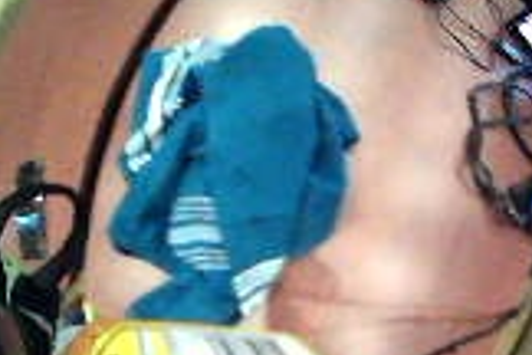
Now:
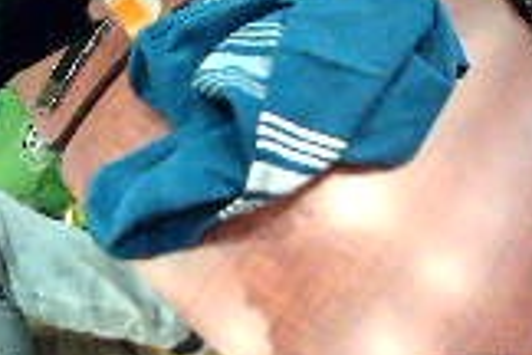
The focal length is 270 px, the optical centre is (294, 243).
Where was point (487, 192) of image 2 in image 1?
[397, 231]
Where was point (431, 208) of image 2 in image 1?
[356, 263]
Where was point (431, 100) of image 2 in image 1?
[331, 203]
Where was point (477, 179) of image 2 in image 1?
[387, 225]
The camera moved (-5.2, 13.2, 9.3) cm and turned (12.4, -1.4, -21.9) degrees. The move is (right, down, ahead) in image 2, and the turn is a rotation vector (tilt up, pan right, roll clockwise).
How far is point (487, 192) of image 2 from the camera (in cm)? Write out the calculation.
Match in image 1: (397, 231)
Lens distortion: too large to triangulate
Estimated depth: about 17.9 cm
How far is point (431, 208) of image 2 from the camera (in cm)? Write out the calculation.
Match in image 1: (356, 263)
Lens distortion: too large to triangulate
Estimated depth: about 18.2 cm
